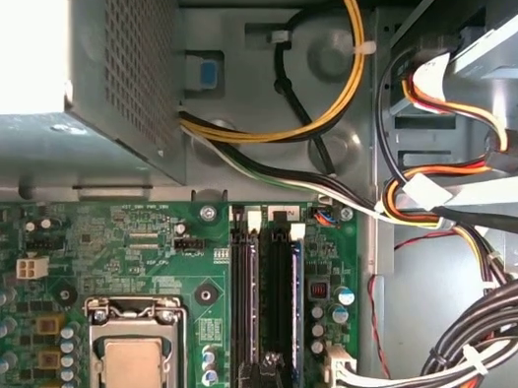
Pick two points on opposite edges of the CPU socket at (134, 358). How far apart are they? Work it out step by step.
Actual size: about 4.6 cm
Edges: (89, 360), (178, 357)
Size in pixels = sqrt((178 - 89)^2 + (360 - 357)^2) = 89 px
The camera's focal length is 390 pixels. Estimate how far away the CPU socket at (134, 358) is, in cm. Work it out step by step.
Distance = focal length * actual size / size in pixels = 390 * 4.6 / 89 = 20.2 cm
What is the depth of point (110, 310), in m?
0.204
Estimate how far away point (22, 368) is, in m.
0.207
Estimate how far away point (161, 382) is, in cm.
20.2
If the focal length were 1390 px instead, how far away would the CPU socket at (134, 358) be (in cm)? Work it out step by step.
Distance = focal length * actual size / size in pixels = 1390 * 4.6 / 89 = 71.8 cm
